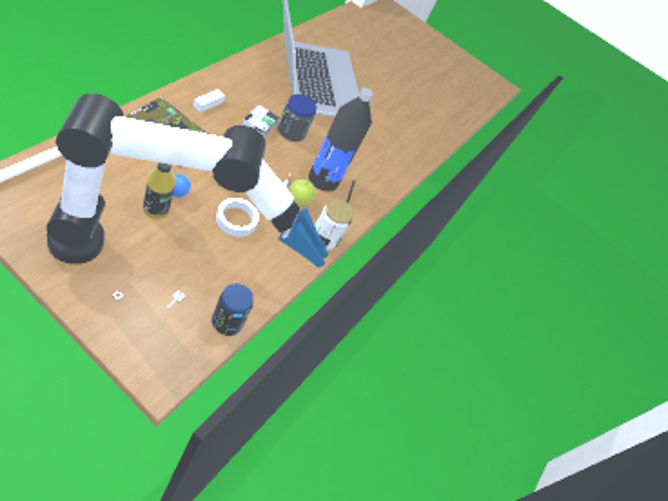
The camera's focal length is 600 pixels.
The jar at x=296, y=117: less than 8.2 feet from camera? Answer yes or no. Yes.
What distance separates the point at x=483, y=476 from the camera? (in feet) 7.6
Estimate the real-world distance between the jar at x=296, y=117 and the bottle at x=342, y=142. (in feet) 0.7
What's the length of the vector from the point at x=483, y=476 to the point at x=278, y=340? (in feet) 3.0
How far off is the point at x=324, y=224 from the point at x=147, y=198? (in feet) 1.4
